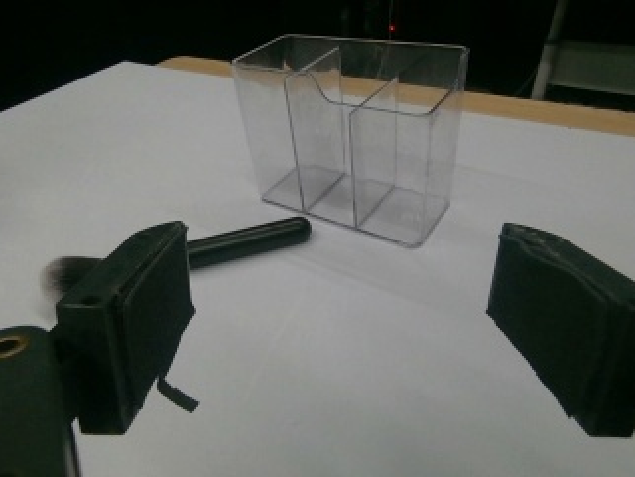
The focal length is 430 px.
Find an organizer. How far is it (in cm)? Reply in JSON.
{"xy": [354, 136], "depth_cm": 23.2}
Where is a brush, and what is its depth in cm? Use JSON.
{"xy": [235, 243], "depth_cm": 26.8}
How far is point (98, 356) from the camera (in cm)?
6.7
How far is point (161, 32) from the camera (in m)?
1.124
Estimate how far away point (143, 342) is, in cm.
7.6
